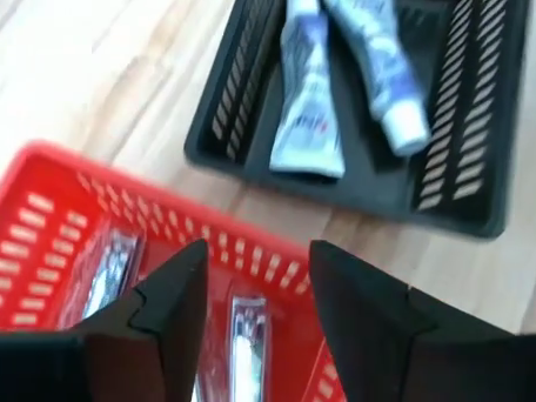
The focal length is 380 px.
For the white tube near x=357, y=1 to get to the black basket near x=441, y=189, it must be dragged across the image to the right.
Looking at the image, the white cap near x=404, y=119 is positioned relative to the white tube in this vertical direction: down.
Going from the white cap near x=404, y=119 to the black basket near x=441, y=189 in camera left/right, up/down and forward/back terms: 1.1 cm right, 3.2 cm down and 1.0 cm back.
